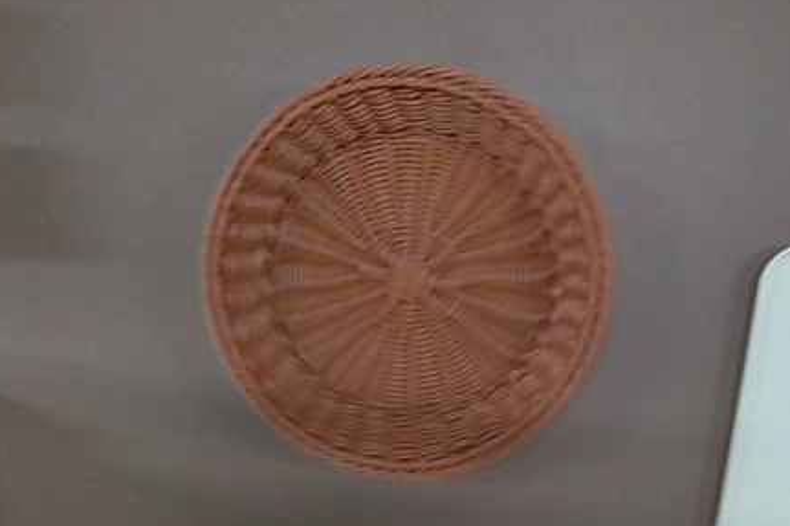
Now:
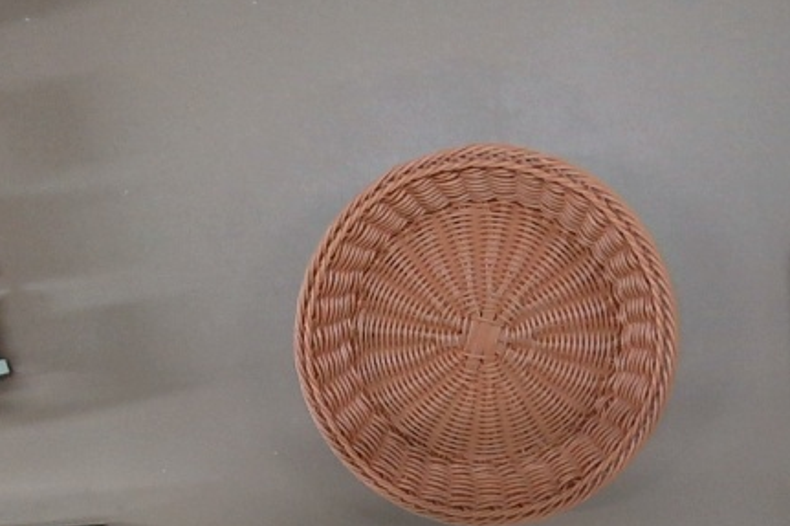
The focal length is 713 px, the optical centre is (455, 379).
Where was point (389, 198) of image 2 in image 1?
[341, 101]
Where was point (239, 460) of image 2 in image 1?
[121, 349]
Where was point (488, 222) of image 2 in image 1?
[442, 157]
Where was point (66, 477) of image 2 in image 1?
out of view
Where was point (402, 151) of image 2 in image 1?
[370, 59]
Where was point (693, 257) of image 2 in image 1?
[644, 248]
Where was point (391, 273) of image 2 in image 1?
[327, 186]
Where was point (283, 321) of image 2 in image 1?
[202, 210]
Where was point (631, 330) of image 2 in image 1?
[562, 307]
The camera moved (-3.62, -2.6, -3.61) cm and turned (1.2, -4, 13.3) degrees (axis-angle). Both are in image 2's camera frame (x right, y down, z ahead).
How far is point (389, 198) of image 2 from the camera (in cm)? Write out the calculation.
In image 1: (341, 101)
Lens distortion: small
Without the rotation = (341, 101) rotated by (-1.2, 4, -13.3) degrees = (334, 148)
Shift in x = 334 - 389 = -55 px
Pixels from centre = 334 - 455 = -121 px
Depth = (focal length × move right - pixels from centre × move ahead) / shift = (713 × (-3.62) - (-121) × (-3.61)) / (-55) = (-2581.06 - 436.81) / (-55) = -3017.87 / (-55) = 54.9 cm
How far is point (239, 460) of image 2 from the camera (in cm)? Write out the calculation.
In image 1: (121, 349)
Lens distortion: small
Without the rotation = (121, 349) rotated by (-1.2, 4, -13.3) degrees = (183, 434)
Shift in x = 183 - 239 = -56 px
Pixels from centre = 183 - 455 = -272 px
Depth = (focal length × move right - pixels from centre × move ahead) / shift = (713 × (-3.62) - (-272) × (-3.61)) / (-56) = (-2581.06 - 981.92) / (-56) = -3562.98 / (-56) = 63.6 cm
